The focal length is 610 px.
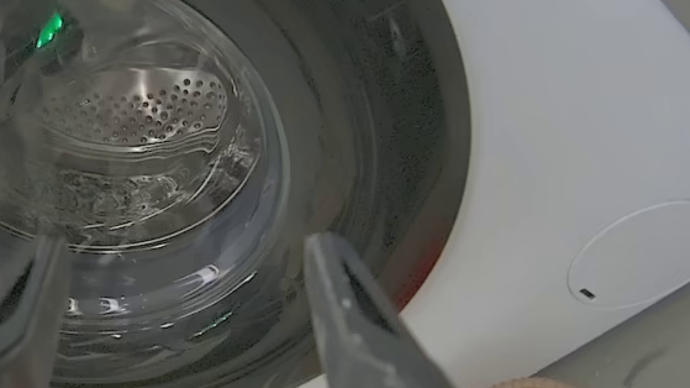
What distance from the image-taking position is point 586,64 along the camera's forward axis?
41.7 centimetres

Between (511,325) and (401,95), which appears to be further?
(511,325)

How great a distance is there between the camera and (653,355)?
1.914 ft

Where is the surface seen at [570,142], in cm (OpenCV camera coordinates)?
(14.2, -3.3, 45.2)

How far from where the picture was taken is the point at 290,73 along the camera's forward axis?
350 millimetres

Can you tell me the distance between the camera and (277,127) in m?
0.385

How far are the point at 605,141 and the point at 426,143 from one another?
14.3 cm

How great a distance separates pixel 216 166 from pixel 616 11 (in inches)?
10.19

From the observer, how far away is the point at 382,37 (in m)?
0.337

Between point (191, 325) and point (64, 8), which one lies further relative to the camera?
point (191, 325)

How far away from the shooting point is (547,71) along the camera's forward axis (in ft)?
1.357

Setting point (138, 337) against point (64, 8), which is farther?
point (138, 337)

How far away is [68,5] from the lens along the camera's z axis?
332 mm

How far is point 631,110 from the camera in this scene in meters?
0.446

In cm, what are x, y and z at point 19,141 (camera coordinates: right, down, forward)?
(-23.7, -4.1, 40.8)

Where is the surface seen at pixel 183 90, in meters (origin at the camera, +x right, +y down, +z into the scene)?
(-0.106, -0.070, 0.396)

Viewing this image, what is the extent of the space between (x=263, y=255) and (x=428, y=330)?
174 millimetres

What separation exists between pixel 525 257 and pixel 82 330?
358 mm

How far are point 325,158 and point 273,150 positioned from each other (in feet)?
0.117

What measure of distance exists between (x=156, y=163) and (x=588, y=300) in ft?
1.209

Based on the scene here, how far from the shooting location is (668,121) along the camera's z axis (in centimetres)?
45.8
